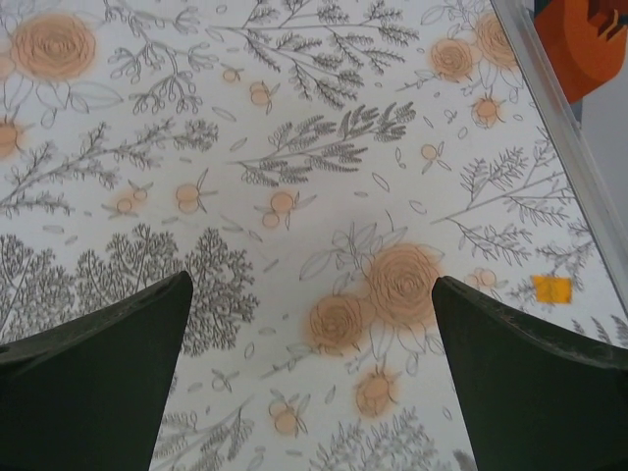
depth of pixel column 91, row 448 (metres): 0.085
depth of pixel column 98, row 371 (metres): 0.087
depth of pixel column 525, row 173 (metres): 0.229
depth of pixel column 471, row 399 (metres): 0.114
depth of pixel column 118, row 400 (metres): 0.095
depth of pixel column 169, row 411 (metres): 0.174
